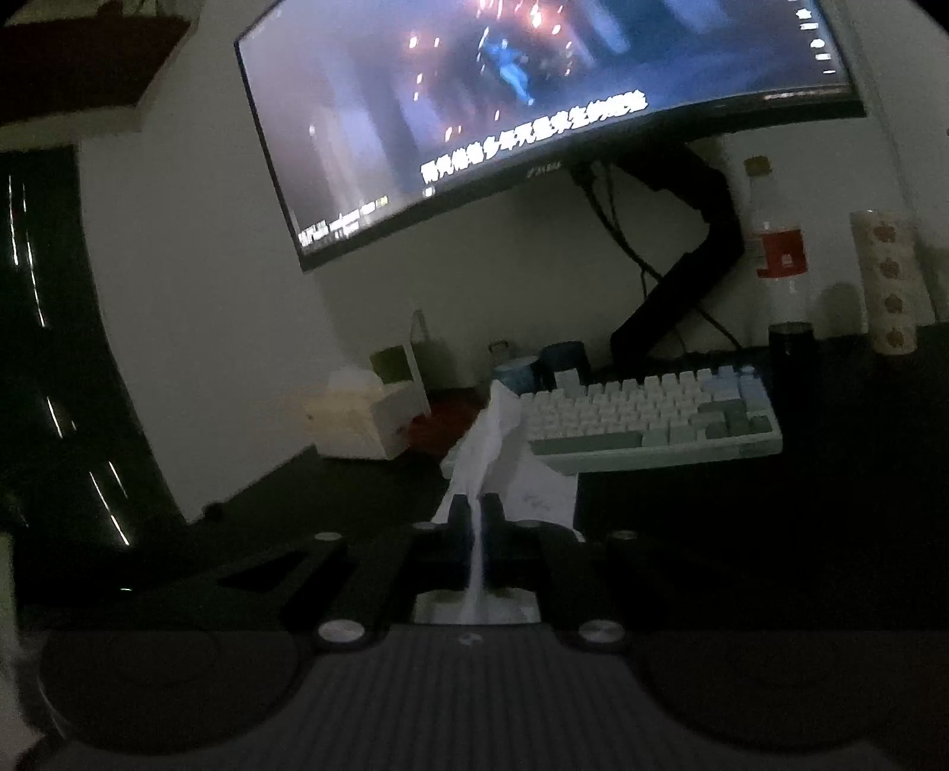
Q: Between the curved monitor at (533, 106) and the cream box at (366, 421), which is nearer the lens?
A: The curved monitor.
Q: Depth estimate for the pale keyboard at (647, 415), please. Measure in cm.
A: About 36.5cm.
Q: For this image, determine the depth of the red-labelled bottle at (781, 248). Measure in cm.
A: About 33.9cm.
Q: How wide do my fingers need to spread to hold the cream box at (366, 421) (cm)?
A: About 8.7cm.
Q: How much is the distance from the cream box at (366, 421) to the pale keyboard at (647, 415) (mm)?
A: About 309mm.
